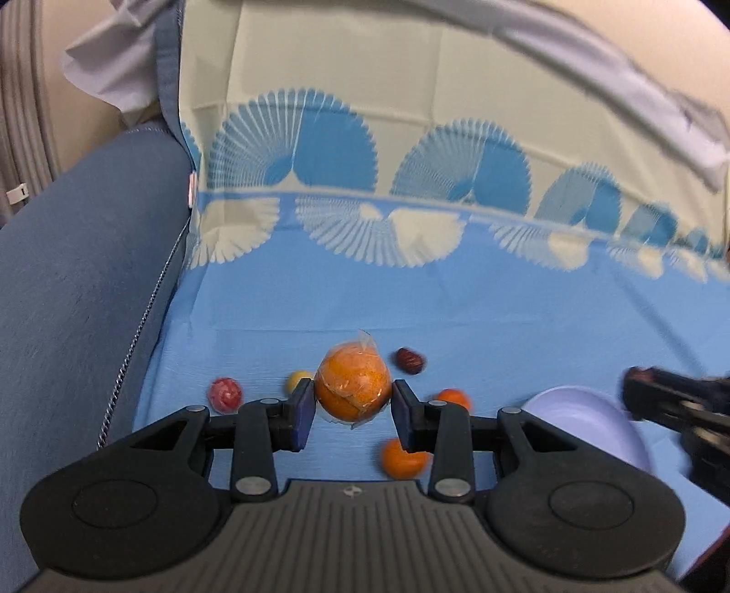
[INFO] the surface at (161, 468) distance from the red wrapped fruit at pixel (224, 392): 233 millimetres
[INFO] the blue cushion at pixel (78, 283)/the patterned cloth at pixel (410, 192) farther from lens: The patterned cloth
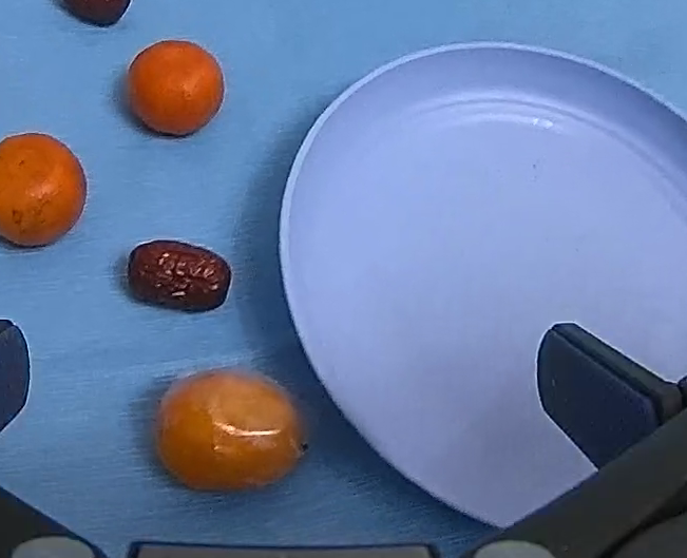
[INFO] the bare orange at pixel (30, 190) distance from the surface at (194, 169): 76 millimetres
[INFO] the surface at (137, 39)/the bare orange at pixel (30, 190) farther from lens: The surface at (137, 39)
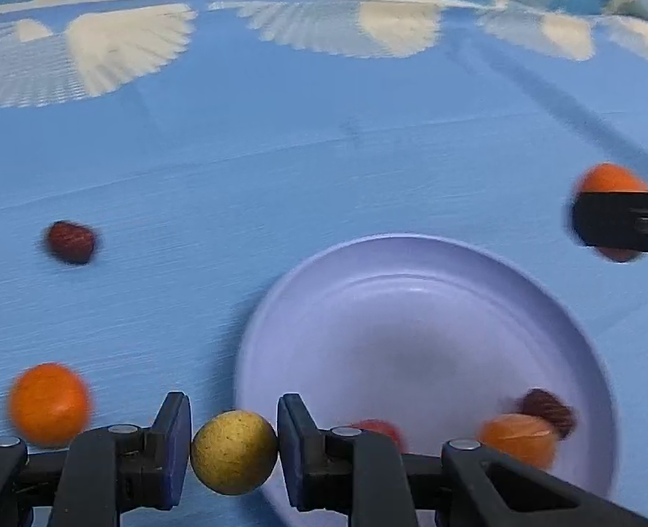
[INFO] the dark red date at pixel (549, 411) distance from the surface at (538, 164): 253 millimetres
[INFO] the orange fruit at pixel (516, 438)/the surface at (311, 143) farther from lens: The surface at (311, 143)
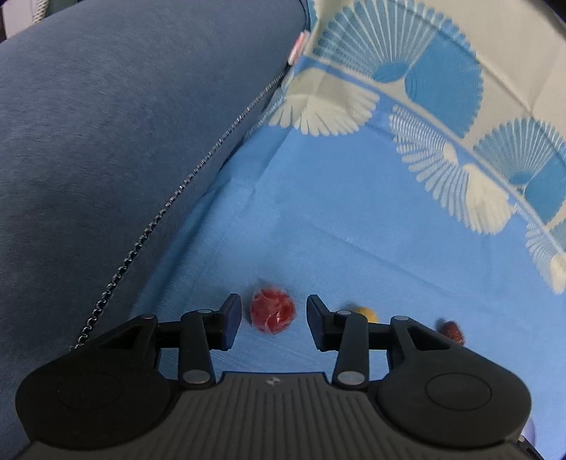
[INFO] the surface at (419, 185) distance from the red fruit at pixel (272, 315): 256 millimetres
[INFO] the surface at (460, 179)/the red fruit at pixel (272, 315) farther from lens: The surface at (460, 179)
